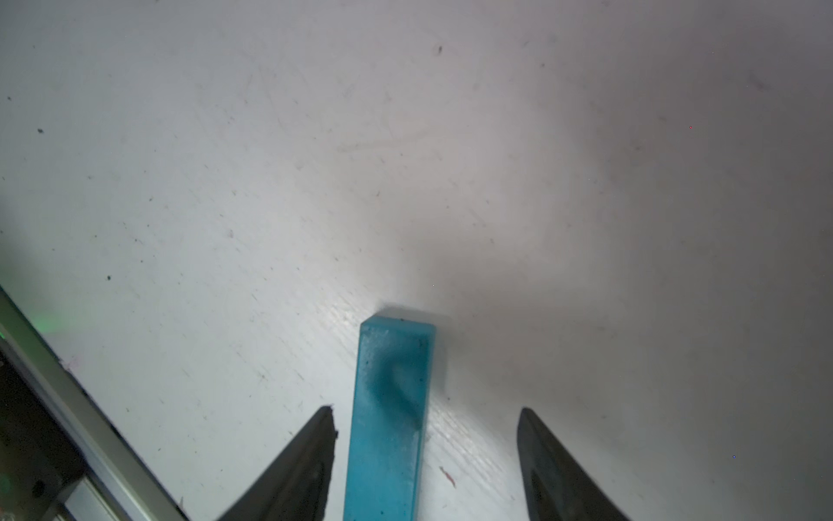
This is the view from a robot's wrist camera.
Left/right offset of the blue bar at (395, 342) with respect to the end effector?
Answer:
left: 1.0 centimeters
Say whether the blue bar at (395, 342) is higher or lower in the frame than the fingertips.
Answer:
higher
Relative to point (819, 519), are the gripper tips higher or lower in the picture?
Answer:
higher
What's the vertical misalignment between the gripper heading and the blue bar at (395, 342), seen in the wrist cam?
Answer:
up: 1.0 centimeters
